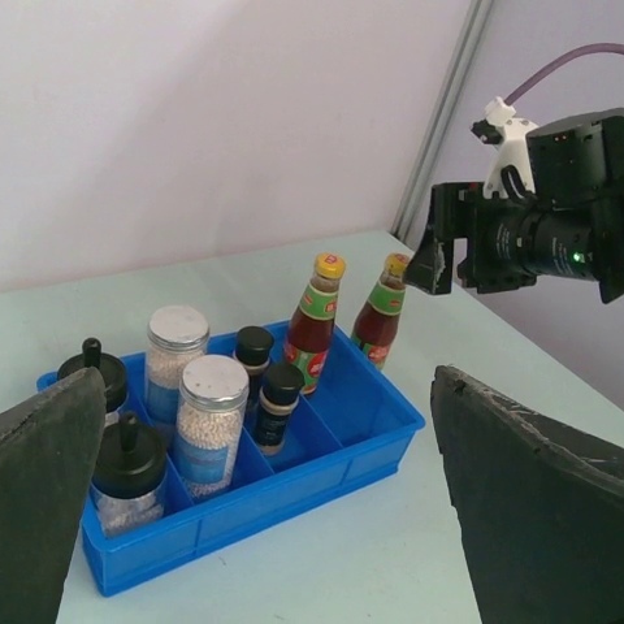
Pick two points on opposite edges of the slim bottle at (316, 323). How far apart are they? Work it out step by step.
Real size ≈ 4.6 cm
Edges: (293, 317), (333, 328)
Size in pixels = √((333 − 293)² + (328 − 317)²) = 41 px
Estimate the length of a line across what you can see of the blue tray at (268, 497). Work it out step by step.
Real size ≈ 34.9 cm
Edges: (99, 587), (389, 383)
Size in pixels = √((389 − 99)² + (587 − 383)²) = 355 px
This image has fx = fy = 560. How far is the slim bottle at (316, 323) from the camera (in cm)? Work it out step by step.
Distance = focal length × real size / size in pixels = 560 × 4.6 / 41 = 62.8 cm
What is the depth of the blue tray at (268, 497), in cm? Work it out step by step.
Distance = focal length × real size / size in pixels = 560 × 34.9 / 355 = 55.1 cm
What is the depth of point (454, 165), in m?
1.028
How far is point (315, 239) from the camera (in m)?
1.032
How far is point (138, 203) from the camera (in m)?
0.790
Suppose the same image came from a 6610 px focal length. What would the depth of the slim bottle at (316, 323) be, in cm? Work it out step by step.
Distance = focal length × real size / size in pixels = 6610 × 4.6 / 41 = 741.6 cm
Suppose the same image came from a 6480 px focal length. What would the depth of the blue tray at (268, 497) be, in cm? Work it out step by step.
Distance = focal length × real size / size in pixels = 6480 × 34.9 / 355 = 637.0 cm
